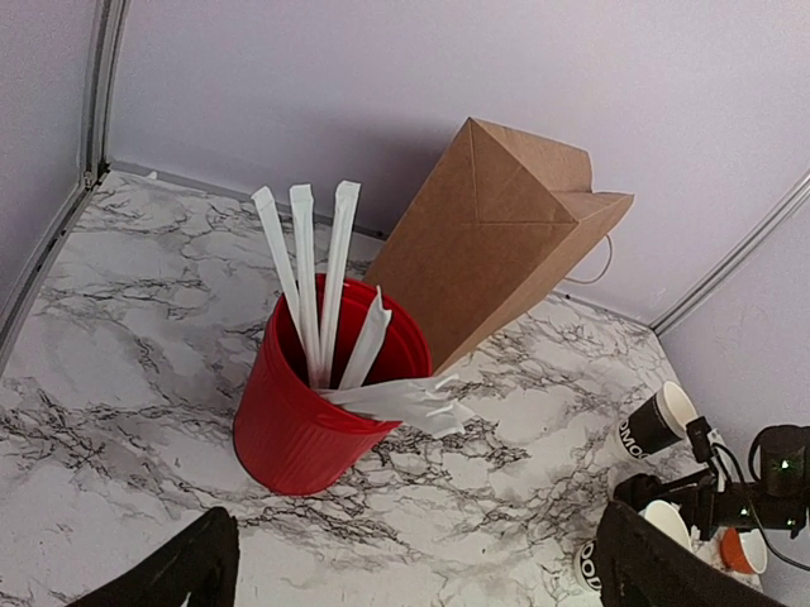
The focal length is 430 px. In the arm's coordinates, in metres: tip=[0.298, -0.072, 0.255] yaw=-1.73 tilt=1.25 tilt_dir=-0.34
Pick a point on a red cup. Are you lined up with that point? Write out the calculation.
Red cup: at (296, 441)
Where the gripper would land if lowered straight down: (254, 597)
Offset right in the image ≈ -0.003 m
Offset up in the image ≈ 0.090 m
Image right, in the arm's axes = (cos(yaw), sin(yaw)) = (cos(-1.73), sin(-1.73)) = (-0.159, -0.987)
Image up, in the arm's axes = (-sin(yaw), cos(yaw)) = (0.987, -0.159)
Move = offset right · image right + offset up · image up = -0.003 · (-0.159, -0.987) + 0.090 · (0.987, -0.159) = (0.089, -0.011) m
Target = tip + move = (0.298, -0.072) + (0.089, -0.011) = (0.387, -0.083) m
Length of the move = √(0.089² + (-0.011)²) = 0.090 m
Lined up (within 0.02 m)? 0.090 ≥ 0.02, so no
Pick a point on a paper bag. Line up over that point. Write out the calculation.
Paper bag: at (504, 215)
Where the gripper would land if lowered straight down: (254, 597)
Offset right in the image ≈ 0.091 m
Offset up in the image ≈ 0.240 m
Image right, in the arm's axes = (cos(yaw), sin(yaw)) = (cos(-1.73), sin(-1.73)) = (-0.159, -0.987)
Image up, in the arm's axes = (-sin(yaw), cos(yaw)) = (0.987, -0.159)
Move = offset right · image right + offset up · image up = 0.091 · (-0.159, -0.987) + 0.240 · (0.987, -0.159) = (0.222, -0.128) m
Target = tip + move = (0.298, -0.072) + (0.222, -0.128) = (0.520, -0.200) m
Length of the move = √(0.222² + (-0.128)²) = 0.256 m
Already lined up (within 0.02 m)? 0.256 ≥ 0.02, so no
